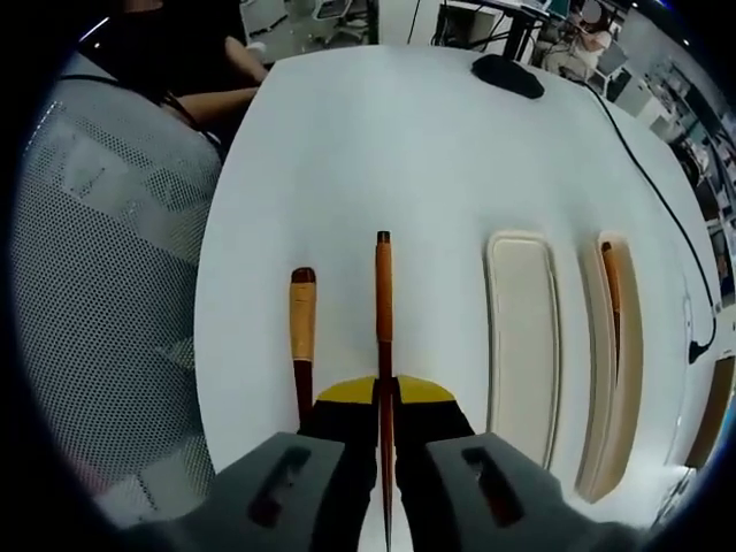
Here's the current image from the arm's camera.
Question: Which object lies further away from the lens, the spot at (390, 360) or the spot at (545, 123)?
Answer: The spot at (545, 123) sits farther back.

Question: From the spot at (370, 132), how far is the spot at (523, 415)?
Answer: Best guess: 24.5 cm.

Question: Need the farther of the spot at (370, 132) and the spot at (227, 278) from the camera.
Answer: The spot at (370, 132) is the farther one.

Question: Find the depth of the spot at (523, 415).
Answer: Somewhere near 11.6 cm.

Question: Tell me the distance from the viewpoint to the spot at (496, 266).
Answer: 14.6 cm, roughly.

